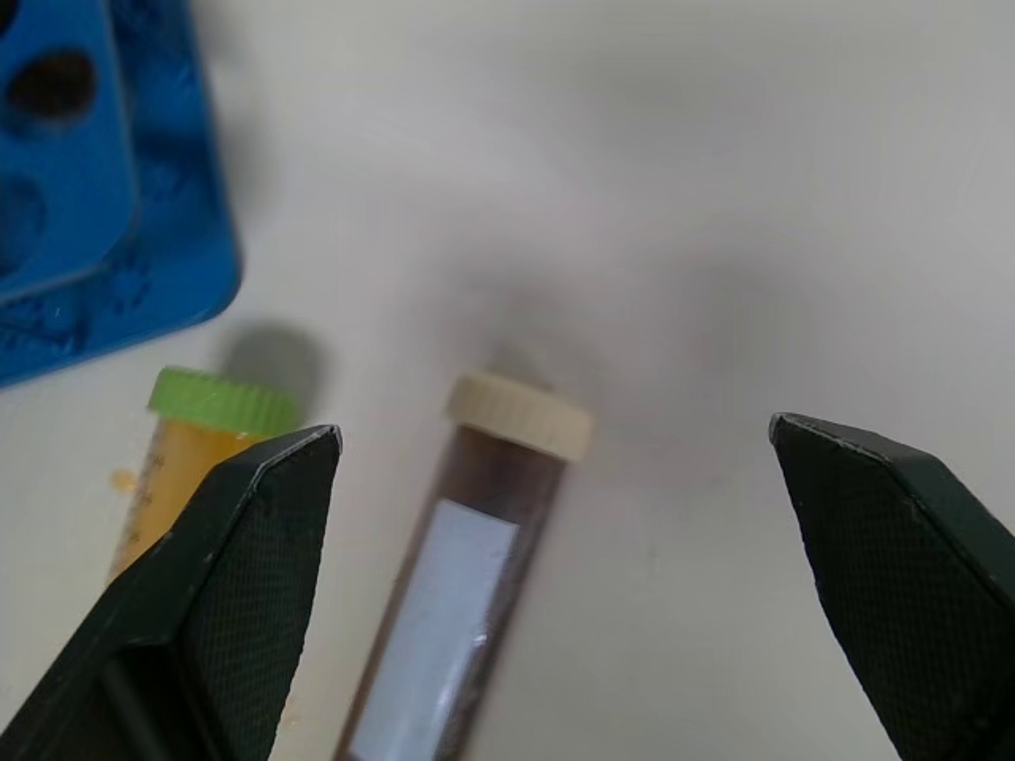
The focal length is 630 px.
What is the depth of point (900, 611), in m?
0.069
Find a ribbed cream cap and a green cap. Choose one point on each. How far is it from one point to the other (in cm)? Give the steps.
Ribbed cream cap: at (487, 403), depth ~ 14.3 cm
Green cap: at (206, 400), depth ~ 15.2 cm
Difference in the image plane ~ 6.9 cm
Depth difference = 15.2 - 14.3 = 0.9 cm
Total distance = sqrt(difference in the image plane**2 + depth difference**2) = sqrt(6.9**2 + 0.9**2) = 7.0 cm
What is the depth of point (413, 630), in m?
0.142
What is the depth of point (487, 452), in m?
0.143
